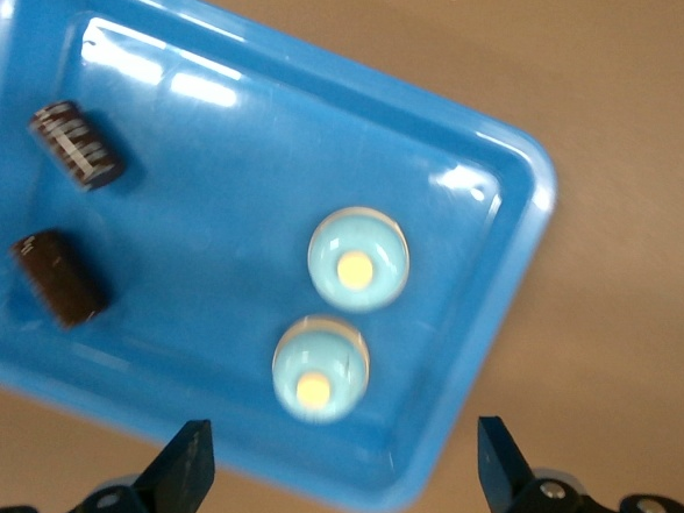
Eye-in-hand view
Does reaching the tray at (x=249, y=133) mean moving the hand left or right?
Left.
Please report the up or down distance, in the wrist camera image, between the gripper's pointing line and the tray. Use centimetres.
12.6 centimetres up.
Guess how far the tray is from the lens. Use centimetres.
Roughly 28.2 centimetres.
